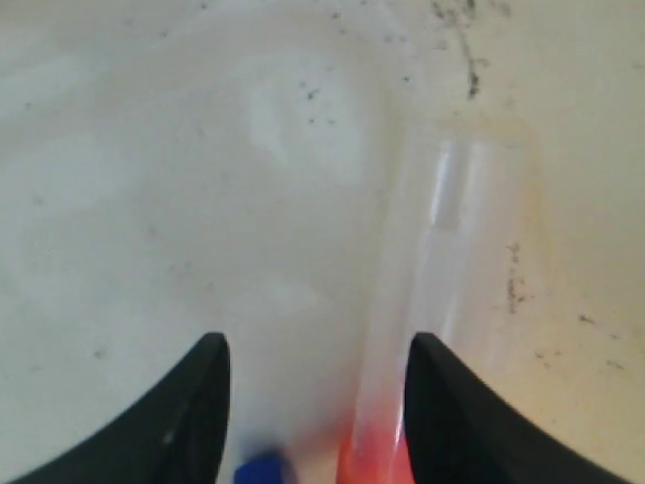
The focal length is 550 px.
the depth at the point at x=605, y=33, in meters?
That's 0.139 meters.
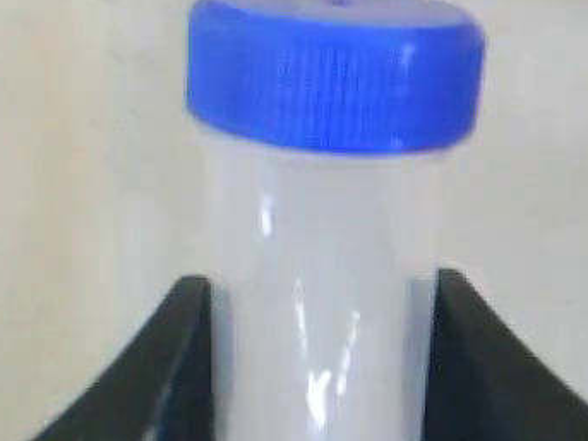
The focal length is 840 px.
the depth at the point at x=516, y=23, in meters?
That's 0.172 meters.
